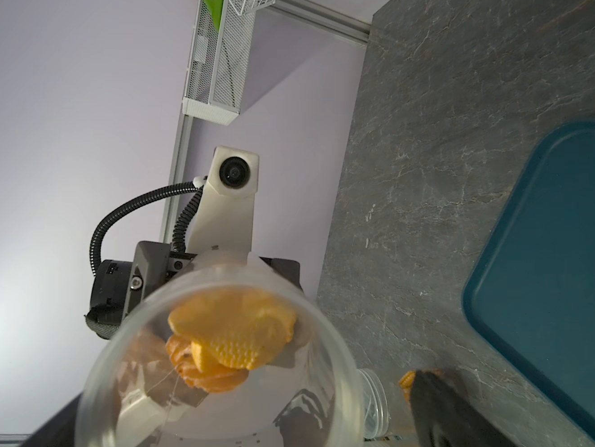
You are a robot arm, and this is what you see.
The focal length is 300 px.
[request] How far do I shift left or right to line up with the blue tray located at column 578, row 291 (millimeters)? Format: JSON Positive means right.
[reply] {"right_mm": 273}
